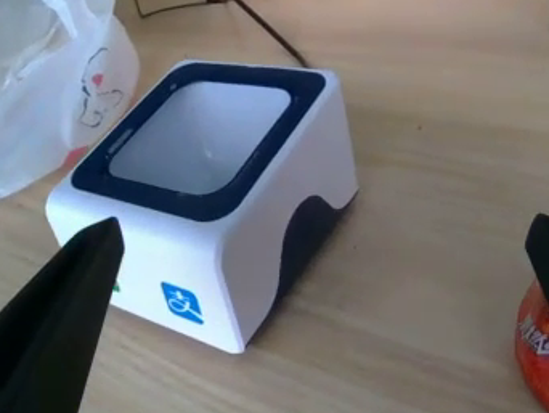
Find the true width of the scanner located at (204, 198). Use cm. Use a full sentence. To grasp the scanner located at (204, 198), the gripper must open about 10.5 centimeters.
